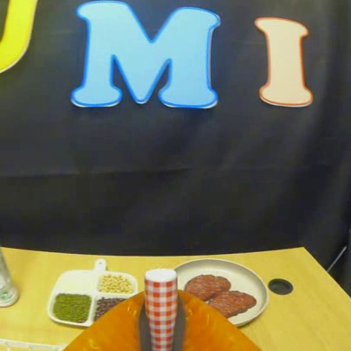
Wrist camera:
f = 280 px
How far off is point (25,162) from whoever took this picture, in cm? I'd say 61.5 centimetres.
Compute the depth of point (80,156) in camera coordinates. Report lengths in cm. It's roughly 64.7 centimetres from the lens.
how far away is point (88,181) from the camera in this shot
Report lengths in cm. Estimated at 66.5 centimetres.
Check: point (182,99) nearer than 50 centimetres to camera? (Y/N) N
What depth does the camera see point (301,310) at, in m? Its depth is about 0.430 metres.
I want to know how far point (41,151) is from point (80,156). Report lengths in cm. 9.7 centimetres
